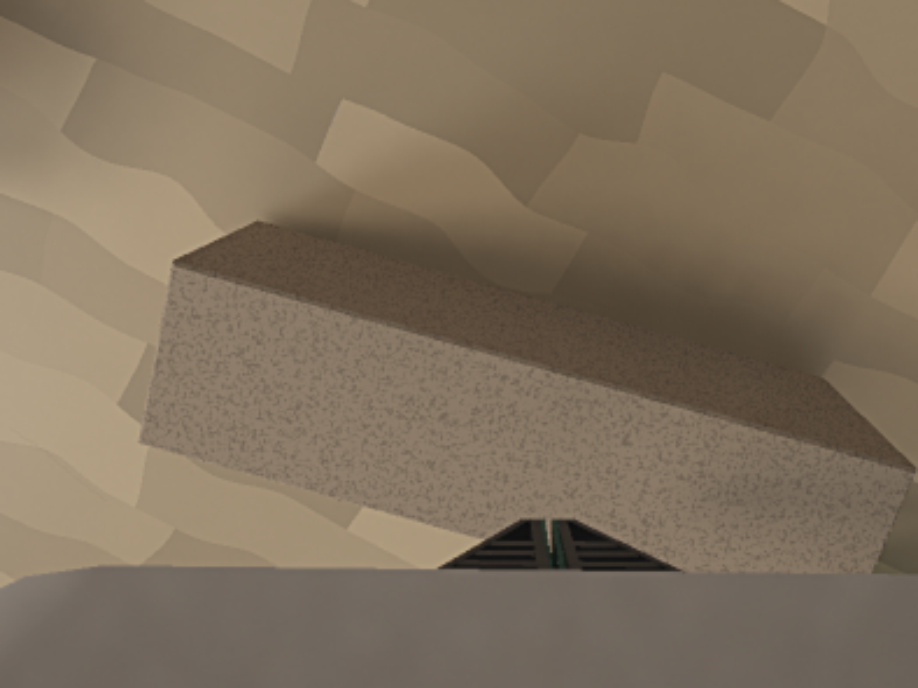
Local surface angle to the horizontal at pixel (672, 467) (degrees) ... 0
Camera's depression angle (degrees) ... 72
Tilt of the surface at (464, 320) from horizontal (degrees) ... 90
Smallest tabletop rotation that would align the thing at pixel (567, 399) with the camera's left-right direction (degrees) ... 15
